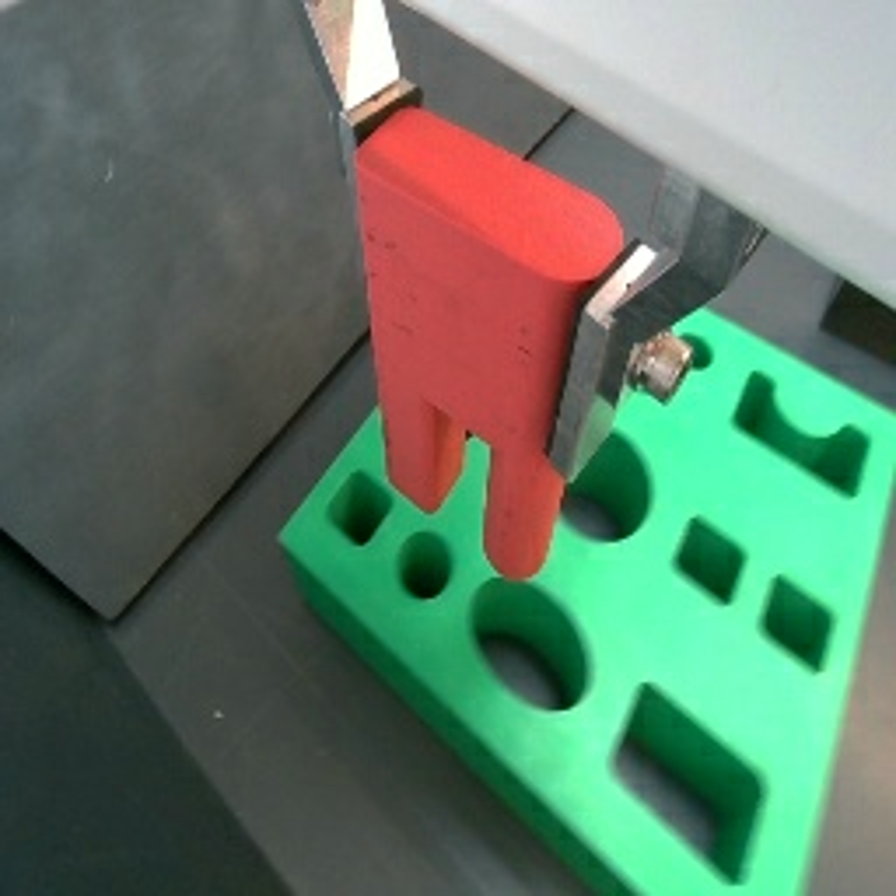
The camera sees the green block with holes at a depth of 23.1 cm.
